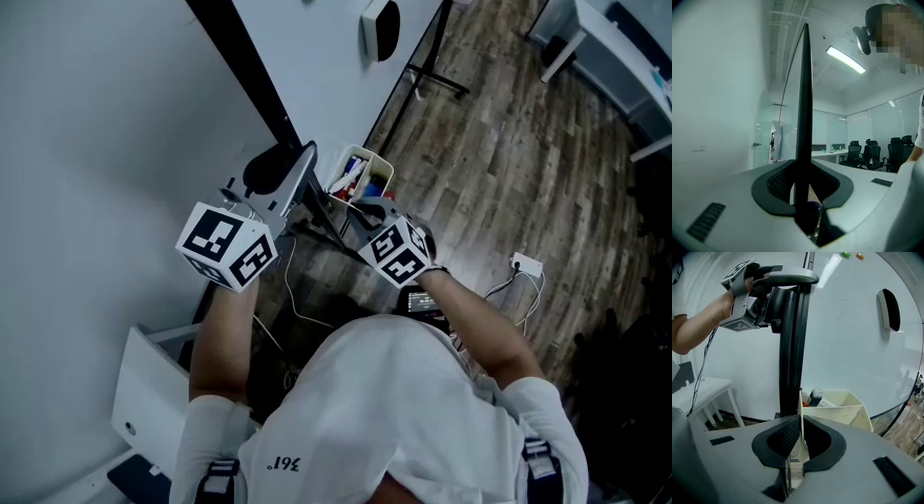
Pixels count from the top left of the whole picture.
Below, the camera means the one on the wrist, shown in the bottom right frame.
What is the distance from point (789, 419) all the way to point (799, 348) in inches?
4.03

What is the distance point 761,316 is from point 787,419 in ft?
0.623

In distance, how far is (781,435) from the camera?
6.6 cm

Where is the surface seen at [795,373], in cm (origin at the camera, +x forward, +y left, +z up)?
(11.6, 0.4, 0.7)

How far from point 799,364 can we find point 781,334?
0.055m

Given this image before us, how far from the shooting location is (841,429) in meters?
0.059

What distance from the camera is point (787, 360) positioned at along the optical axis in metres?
0.112

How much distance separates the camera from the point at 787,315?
0.098m

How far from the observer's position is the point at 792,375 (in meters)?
0.117

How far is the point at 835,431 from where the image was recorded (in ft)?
0.191

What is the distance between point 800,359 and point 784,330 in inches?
2.04

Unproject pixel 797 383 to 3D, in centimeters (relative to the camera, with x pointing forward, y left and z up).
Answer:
(12.0, 0.1, -0.8)

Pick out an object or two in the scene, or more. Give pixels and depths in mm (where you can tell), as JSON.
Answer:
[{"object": "tray", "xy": [844, 404]}, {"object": "black post", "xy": [789, 350], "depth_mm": 109}]

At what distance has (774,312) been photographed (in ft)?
0.381

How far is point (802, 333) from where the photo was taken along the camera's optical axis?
0.104m
